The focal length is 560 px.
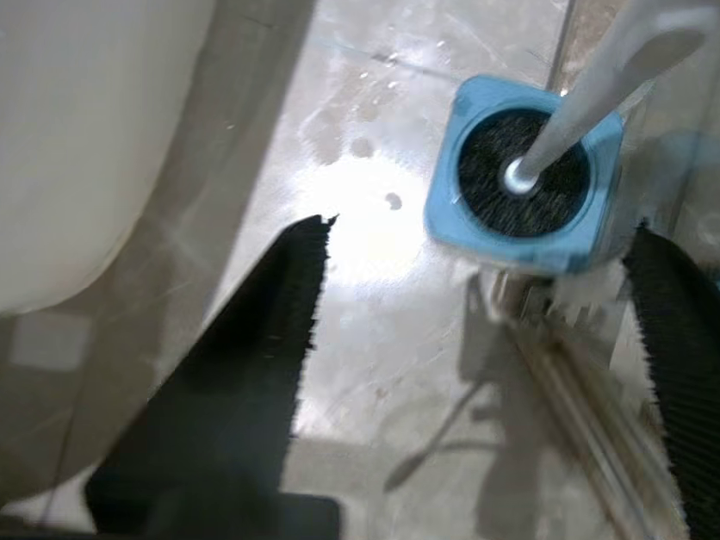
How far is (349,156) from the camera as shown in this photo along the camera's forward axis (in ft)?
1.674

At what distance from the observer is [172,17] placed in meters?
0.459

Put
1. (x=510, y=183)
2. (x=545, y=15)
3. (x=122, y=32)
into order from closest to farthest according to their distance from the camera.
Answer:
(x=510, y=183), (x=122, y=32), (x=545, y=15)

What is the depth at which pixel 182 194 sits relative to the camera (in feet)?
1.731

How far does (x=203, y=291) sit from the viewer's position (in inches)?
20.87

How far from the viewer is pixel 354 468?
52.8 cm

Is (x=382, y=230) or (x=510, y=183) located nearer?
(x=510, y=183)

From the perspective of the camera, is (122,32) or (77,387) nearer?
(122,32)

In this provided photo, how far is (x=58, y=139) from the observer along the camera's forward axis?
39.4cm

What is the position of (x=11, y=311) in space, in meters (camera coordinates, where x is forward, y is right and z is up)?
(0.532, -0.309, -0.037)

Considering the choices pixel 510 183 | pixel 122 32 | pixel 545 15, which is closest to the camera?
pixel 510 183

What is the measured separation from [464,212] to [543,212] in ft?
0.153

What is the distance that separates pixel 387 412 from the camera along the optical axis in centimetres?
52.6

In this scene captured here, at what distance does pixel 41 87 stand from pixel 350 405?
0.344 metres

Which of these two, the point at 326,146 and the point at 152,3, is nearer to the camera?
the point at 152,3

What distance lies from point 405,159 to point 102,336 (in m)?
0.325

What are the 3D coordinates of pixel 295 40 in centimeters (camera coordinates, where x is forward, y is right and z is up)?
(51.0, -5.7, 20.8)

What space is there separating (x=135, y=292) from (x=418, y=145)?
294 millimetres

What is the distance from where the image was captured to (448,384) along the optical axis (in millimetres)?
518

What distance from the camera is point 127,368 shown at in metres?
0.542

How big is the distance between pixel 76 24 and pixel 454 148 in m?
0.249

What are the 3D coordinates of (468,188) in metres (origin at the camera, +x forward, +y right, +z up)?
(0.332, 0.067, 0.050)

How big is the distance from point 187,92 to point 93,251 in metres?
0.162
